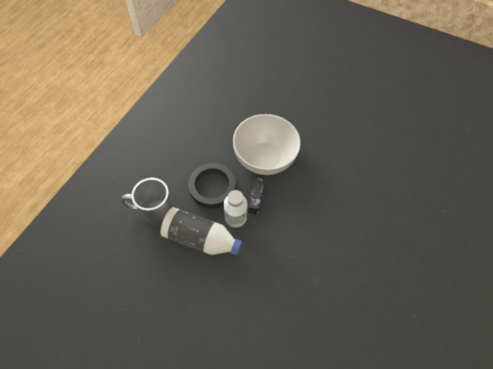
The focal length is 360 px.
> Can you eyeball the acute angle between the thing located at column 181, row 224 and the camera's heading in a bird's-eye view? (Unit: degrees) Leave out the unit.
71
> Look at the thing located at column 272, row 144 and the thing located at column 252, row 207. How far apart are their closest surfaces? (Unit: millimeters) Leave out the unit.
10
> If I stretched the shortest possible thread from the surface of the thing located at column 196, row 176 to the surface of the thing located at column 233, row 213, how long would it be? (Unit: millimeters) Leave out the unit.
14
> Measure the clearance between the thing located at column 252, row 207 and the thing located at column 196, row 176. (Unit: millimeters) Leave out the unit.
39
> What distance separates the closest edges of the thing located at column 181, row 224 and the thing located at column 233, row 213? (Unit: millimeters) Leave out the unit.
18
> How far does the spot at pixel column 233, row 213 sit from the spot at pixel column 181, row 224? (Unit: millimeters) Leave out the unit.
104
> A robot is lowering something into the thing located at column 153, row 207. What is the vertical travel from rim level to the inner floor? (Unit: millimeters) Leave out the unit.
80
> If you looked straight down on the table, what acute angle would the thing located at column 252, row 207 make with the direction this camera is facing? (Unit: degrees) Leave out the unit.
9
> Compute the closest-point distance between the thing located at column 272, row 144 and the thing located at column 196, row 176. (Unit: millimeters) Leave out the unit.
29
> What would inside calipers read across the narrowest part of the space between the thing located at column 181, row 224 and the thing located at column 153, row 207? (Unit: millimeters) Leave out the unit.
6
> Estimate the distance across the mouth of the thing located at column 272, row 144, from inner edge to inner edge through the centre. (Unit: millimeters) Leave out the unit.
144
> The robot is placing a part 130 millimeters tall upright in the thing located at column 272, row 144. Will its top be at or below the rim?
No.
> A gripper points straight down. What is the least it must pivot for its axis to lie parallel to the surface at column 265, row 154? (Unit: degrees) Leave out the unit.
90
